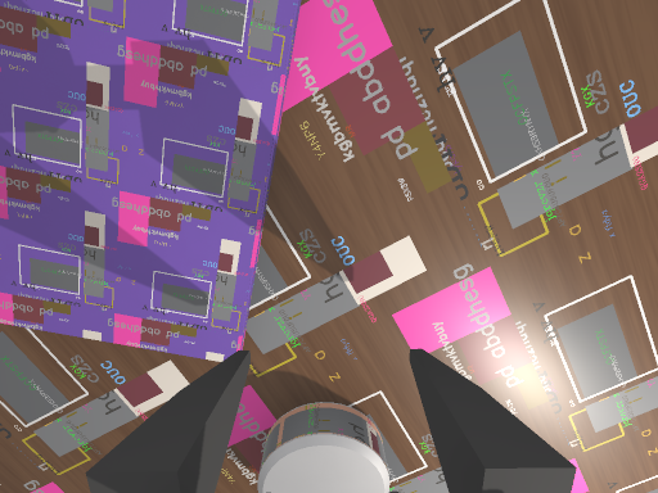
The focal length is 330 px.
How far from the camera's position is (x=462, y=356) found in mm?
224

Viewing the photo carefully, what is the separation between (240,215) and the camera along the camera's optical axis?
0.607 feet

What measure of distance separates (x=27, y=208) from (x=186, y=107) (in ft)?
0.348

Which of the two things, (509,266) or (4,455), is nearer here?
(509,266)

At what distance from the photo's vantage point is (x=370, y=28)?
16.9 centimetres

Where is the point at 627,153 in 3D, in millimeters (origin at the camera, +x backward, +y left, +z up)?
(-188, -168, 52)

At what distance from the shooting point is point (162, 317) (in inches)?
7.96

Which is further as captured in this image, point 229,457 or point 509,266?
point 229,457

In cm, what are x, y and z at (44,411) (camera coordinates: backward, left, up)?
(-23.3, 19.8, -11.5)

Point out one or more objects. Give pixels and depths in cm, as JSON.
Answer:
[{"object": "can", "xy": [324, 452], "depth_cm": 20.2}, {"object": "book", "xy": [138, 166], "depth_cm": 17.7}]

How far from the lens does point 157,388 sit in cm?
22.9

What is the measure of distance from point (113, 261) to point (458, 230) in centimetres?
20.1

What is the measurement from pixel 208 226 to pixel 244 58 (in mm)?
88

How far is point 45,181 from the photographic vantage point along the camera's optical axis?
178 millimetres

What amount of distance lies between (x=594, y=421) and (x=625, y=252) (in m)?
0.129

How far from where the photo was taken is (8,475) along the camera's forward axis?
0.249 metres

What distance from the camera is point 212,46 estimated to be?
0.161 m

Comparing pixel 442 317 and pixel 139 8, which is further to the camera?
pixel 442 317
